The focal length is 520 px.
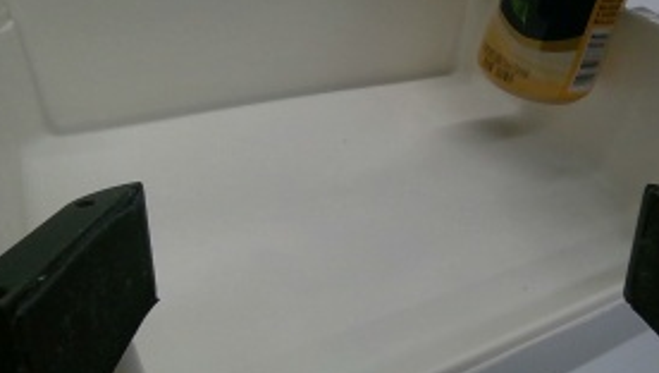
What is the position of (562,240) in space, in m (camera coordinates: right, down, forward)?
(0.110, 0.025, 0.242)

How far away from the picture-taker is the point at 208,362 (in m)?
0.175

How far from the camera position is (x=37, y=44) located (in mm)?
238

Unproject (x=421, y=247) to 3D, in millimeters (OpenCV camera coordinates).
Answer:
(41, 27, 231)

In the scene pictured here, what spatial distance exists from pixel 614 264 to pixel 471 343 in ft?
0.290

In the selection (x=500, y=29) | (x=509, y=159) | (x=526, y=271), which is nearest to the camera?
(x=526, y=271)

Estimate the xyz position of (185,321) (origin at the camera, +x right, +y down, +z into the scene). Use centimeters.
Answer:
(-5.2, 4.9, 18.6)

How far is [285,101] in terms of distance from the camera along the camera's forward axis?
308mm

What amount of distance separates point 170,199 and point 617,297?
18.4cm

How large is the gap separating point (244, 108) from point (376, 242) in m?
0.119

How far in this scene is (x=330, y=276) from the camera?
21.3cm

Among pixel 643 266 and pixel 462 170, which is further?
pixel 462 170

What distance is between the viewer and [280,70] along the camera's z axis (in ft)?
0.983

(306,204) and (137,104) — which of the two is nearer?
(306,204)

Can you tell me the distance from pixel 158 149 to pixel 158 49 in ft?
0.167

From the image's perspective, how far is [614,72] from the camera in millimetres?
266

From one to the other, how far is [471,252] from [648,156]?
0.357ft

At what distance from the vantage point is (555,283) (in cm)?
22.2

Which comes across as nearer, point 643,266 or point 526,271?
point 643,266

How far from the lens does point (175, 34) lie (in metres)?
0.264

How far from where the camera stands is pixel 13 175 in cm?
20.7

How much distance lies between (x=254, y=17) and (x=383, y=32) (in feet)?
0.272

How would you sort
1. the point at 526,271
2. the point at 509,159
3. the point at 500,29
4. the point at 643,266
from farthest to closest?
1. the point at 509,159
2. the point at 500,29
3. the point at 526,271
4. the point at 643,266
